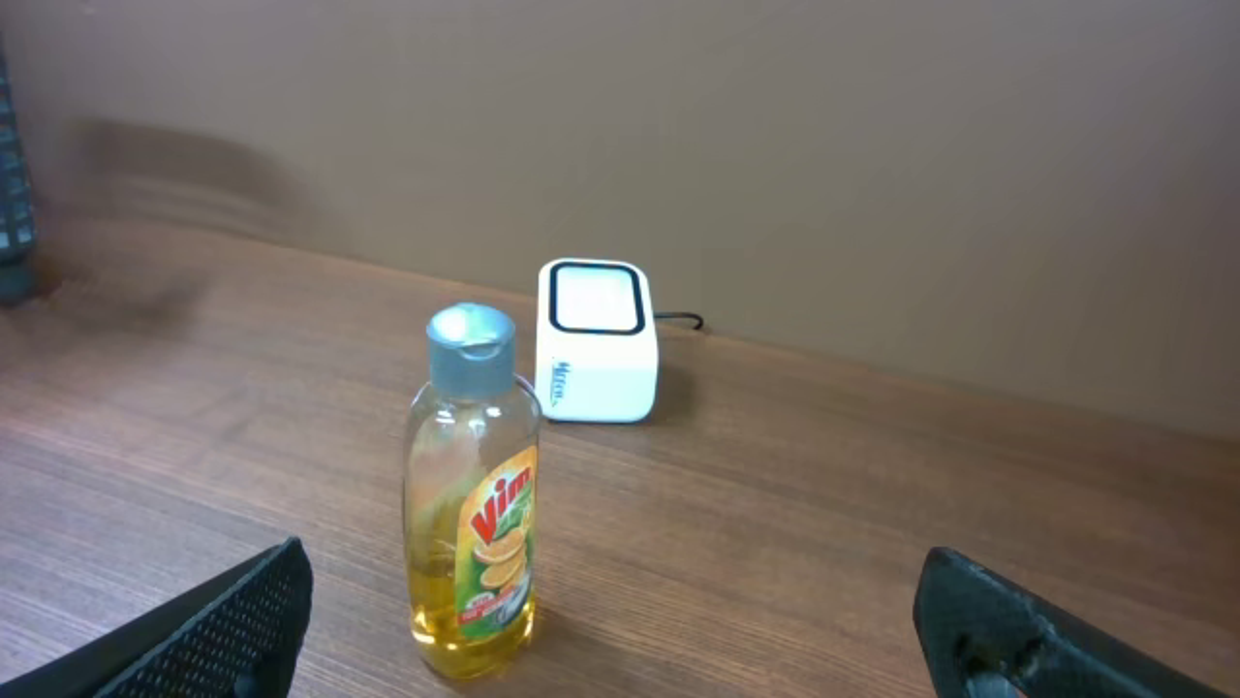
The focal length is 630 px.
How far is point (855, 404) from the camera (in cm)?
53.2
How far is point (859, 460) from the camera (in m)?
0.457
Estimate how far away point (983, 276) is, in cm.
54.5
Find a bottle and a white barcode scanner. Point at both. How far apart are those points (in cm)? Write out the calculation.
Bottle: at (471, 433), depth ~ 22.9 cm
White barcode scanner: at (595, 375), depth ~ 45.5 cm
Offset across the image ~ 4.0 cm
Depth offset = 45.5 - 22.9 = 22.6 cm
Distance = sqrt(offset across the image**2 + depth offset**2) = sqrt(4.0**2 + 22.6**2) = 23.0 cm
